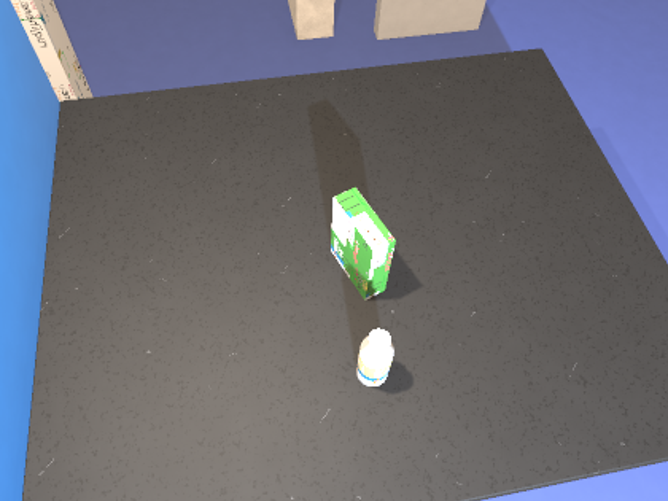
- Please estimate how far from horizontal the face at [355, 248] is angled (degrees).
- About 90 deg
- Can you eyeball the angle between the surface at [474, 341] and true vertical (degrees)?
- About 90 deg
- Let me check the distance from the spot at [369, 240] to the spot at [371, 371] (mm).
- About 180 millimetres
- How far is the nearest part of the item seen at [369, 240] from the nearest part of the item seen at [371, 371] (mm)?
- About 92 millimetres
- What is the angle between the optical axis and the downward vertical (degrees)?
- About 31 deg
